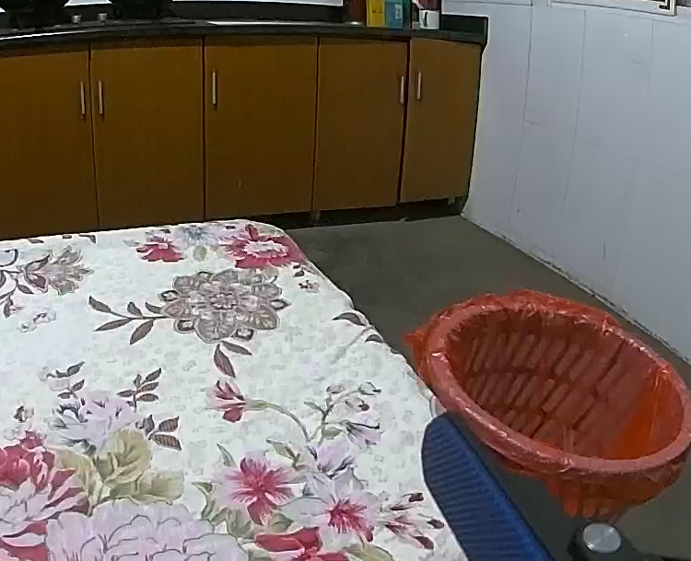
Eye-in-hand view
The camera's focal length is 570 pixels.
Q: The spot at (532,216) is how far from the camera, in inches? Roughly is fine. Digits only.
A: 85
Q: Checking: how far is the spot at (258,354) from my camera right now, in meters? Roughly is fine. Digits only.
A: 0.49
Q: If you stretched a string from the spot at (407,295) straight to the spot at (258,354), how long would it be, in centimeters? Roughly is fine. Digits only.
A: 132
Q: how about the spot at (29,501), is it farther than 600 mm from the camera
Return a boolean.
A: false
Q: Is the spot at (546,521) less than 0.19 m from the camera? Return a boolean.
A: true
